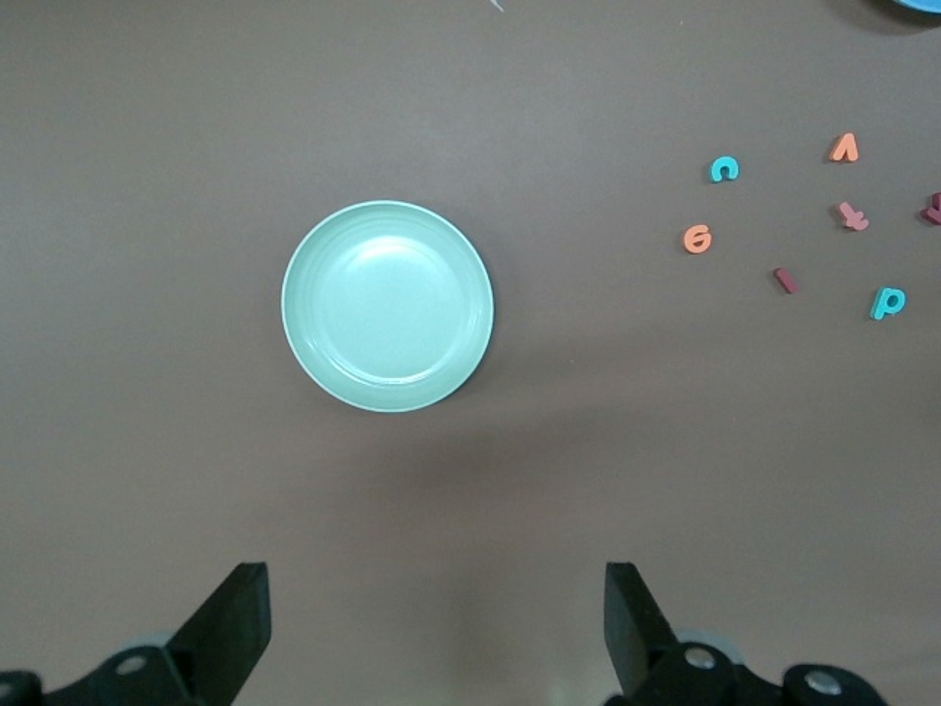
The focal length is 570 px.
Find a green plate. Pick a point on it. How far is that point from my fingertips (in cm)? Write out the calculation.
Where the fingertips would meet: at (439, 574), depth ~ 16.4 cm
Green plate: at (387, 294), depth ~ 54.5 cm
Forward = object depth - fingertip depth = 54.5 - 16.4 = 38.1 cm
Right of the fingertips ~ -7.3 cm
Down from the fingertips ~ -12.4 cm
Distance = sqrt(forward**2 + right**2 + down**2) = sqrt(38.1**2 + (-7.3)**2 + (-12.4)**2) = 40.7 cm
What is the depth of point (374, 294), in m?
0.545
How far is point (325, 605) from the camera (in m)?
0.619
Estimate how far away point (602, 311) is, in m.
0.553
